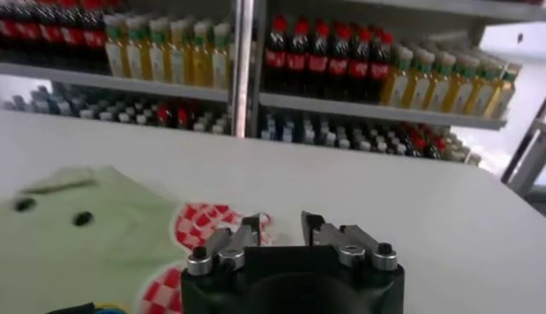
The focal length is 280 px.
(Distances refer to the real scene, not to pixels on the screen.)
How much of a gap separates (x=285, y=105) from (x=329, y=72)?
0.187 meters

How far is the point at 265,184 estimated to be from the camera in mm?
382

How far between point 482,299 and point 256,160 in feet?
1.014

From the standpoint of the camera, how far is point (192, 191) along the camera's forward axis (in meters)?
0.351

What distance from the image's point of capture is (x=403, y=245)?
31.0cm

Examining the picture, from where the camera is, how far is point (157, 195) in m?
0.336

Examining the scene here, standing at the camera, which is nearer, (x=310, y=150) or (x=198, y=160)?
(x=198, y=160)

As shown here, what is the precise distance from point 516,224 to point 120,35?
113.6 centimetres

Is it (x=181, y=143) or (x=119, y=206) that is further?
(x=181, y=143)

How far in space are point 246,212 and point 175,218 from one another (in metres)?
0.078

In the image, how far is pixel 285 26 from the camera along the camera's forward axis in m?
0.918

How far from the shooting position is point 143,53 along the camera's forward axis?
0.956 m

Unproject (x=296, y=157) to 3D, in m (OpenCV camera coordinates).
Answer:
(0.032, -0.005, 0.456)

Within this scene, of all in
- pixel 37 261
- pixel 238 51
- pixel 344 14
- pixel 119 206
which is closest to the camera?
pixel 37 261

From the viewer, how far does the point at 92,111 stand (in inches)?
42.68

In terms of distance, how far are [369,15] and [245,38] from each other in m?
0.661

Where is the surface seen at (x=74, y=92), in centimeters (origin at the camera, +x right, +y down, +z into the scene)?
(-83.8, -28.1, 116.5)

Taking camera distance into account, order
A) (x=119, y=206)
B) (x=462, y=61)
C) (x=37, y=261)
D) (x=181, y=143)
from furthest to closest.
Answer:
(x=462, y=61) > (x=181, y=143) > (x=119, y=206) > (x=37, y=261)

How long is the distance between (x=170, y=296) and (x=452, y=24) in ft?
4.757

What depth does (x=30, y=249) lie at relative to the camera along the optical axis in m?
0.250

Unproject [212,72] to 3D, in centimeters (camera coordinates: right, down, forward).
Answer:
(-21.9, -30.5, 97.6)

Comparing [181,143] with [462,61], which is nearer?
[181,143]

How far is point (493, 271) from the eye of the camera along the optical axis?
290mm
